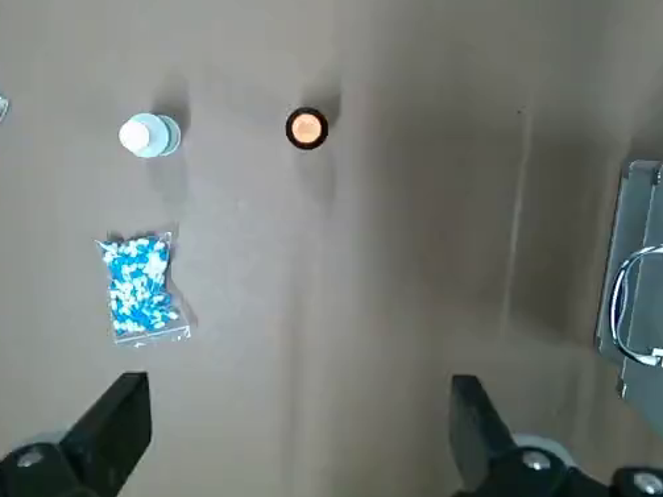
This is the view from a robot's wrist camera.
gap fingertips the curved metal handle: 17.2 in
